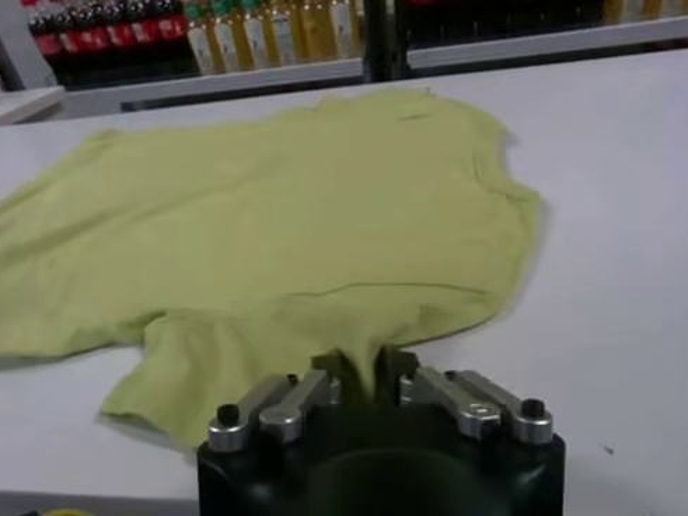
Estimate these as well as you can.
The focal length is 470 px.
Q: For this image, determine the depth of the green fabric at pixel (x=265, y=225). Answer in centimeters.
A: 37 centimeters from the camera.
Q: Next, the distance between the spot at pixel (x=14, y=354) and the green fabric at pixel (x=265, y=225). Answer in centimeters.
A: About 18 centimeters.
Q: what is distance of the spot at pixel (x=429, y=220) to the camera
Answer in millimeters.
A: It's 337 millimeters away.
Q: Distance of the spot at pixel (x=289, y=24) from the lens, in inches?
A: 43 inches from the camera.
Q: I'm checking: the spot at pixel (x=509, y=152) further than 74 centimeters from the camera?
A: Nope
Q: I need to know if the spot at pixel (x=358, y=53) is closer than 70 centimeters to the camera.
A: Nope
